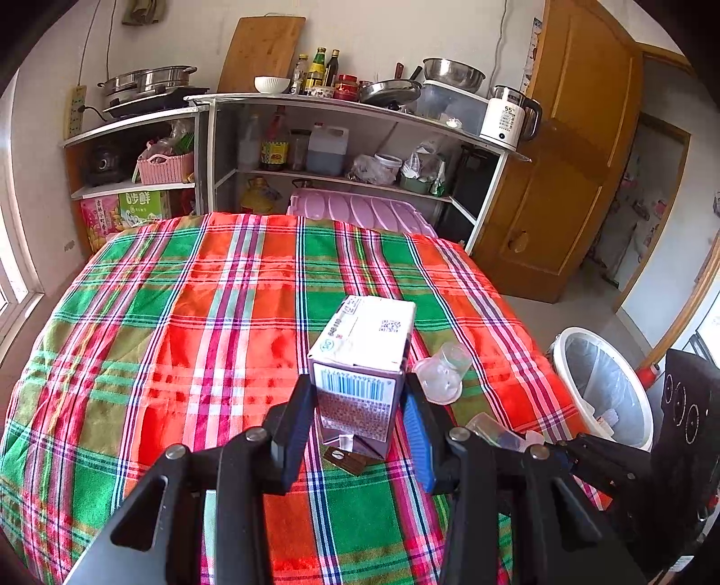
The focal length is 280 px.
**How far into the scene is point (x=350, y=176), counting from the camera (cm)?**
approximately 107.8 centimetres

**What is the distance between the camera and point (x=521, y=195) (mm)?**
approximately 1002 millimetres

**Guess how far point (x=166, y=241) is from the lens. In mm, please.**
approximately 299 millimetres

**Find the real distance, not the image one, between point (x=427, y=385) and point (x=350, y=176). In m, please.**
approximately 1.067 metres

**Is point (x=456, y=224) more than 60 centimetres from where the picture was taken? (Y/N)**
Y

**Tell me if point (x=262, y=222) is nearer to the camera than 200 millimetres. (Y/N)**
N

